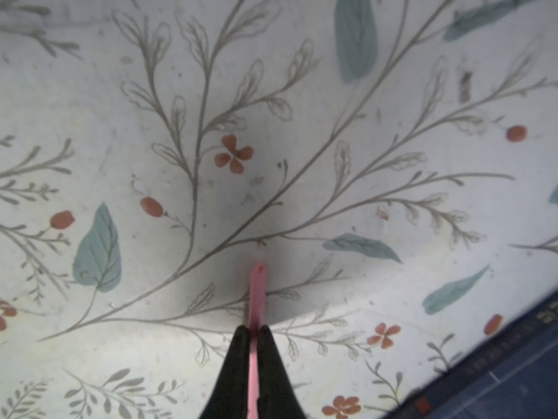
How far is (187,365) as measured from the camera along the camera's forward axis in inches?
4.04

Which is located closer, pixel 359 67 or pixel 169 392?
pixel 359 67

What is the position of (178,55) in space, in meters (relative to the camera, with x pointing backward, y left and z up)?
(-0.066, 0.030, 0.042)

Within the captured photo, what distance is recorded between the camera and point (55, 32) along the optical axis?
2.30 inches

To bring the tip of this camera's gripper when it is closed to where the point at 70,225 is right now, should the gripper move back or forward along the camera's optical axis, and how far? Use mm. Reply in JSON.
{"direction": "back", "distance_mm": 21}

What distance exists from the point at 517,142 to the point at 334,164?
6.9cm

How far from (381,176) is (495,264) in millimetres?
69

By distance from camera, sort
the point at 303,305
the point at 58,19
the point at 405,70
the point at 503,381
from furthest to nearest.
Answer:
1. the point at 503,381
2. the point at 303,305
3. the point at 405,70
4. the point at 58,19

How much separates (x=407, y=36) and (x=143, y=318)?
0.133 meters

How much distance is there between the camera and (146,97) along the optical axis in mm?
68

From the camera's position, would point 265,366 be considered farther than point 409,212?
No

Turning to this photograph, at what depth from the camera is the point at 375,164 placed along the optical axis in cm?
8.8

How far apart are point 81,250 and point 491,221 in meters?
0.160

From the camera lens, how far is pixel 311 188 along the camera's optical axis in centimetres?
8.6

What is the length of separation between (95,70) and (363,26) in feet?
0.265

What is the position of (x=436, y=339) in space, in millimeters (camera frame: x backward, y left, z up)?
(-122, -75, -59)

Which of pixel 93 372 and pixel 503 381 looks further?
pixel 503 381

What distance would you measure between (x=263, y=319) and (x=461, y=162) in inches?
3.73

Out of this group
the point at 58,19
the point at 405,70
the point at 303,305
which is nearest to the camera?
the point at 58,19

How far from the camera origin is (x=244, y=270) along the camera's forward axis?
0.302 feet

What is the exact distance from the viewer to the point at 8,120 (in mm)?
62

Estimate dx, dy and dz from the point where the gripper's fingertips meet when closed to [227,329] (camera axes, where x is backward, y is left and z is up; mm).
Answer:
(-4, 13, 1)

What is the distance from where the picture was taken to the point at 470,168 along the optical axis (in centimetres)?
9.5

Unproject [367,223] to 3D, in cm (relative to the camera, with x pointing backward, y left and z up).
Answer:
(-9.5, -3.4, -0.5)

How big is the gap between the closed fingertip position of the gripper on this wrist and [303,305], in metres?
0.023

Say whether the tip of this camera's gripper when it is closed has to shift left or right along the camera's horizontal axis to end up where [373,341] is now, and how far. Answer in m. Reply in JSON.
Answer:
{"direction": "right", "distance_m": 0.053}

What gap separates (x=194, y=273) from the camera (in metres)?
0.089
